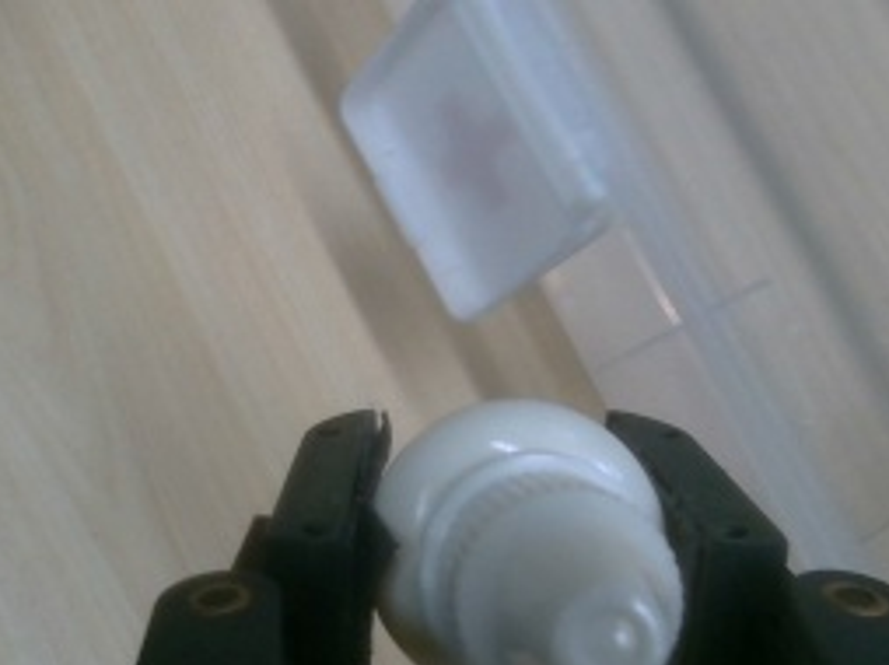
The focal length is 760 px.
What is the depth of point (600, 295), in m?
0.25
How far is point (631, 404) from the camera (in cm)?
25.0
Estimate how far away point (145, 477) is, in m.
0.24
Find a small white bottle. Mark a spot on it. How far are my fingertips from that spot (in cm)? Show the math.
Where the fingertips would meet: at (478, 464), depth: about 11.2 cm
Small white bottle: at (530, 593), depth: about 6.8 cm
Forward = object depth - fingertip depth = 6.8 - 11.2 = -4.4 cm
Right of the fingertips: about 0.1 cm
Down from the fingertips: about 0.9 cm
Total distance = sqrt(forward^2 + right^2 + down^2) = sqrt((-4.4)^2 + 0.1^2 + 0.9^2) = 4.5 cm
